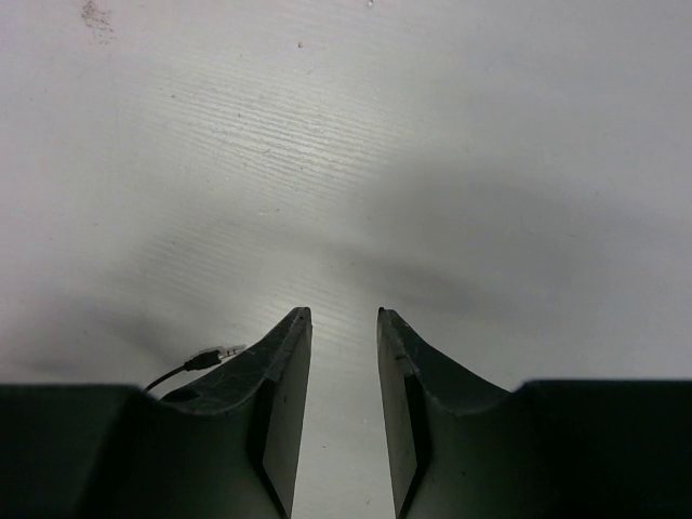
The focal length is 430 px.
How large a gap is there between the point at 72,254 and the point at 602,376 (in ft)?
0.982

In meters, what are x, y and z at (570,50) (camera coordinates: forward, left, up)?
(0.201, -0.109, 0.099)

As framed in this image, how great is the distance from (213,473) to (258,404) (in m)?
0.016

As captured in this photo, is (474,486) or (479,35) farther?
(479,35)

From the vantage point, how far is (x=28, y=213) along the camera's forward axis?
0.776ft

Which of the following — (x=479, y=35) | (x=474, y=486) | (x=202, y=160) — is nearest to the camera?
(x=474, y=486)

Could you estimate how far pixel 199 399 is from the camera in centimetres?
7.1

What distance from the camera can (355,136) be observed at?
216mm

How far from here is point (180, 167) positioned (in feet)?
0.740

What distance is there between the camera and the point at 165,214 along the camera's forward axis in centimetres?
23.0

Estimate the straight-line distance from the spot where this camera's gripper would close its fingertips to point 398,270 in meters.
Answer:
0.083

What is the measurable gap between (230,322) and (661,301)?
0.228m

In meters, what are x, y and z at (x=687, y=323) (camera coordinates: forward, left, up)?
(0.218, -0.178, -0.034)

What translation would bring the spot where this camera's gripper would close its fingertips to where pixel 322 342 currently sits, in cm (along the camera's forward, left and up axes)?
(8.6, 1.1, -2.6)

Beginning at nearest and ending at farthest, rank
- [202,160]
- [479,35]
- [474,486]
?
1. [474,486]
2. [479,35]
3. [202,160]

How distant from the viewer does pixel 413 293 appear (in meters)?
0.227

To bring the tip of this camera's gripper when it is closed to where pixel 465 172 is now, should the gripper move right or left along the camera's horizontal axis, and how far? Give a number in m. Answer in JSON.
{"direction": "right", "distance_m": 0.062}

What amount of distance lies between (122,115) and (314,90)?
0.103 metres

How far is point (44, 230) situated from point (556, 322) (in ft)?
0.935

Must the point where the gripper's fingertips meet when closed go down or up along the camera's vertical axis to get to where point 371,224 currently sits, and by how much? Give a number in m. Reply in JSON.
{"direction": "up", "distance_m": 0.038}

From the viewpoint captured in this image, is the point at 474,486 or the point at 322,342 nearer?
the point at 474,486

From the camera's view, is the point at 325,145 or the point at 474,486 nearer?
the point at 474,486

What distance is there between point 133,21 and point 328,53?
10.1 cm

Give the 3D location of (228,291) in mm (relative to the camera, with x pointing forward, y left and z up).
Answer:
(235, 62, -19)

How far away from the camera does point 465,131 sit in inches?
8.31

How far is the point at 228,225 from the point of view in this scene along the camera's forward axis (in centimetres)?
22.9

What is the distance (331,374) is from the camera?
0.238 metres
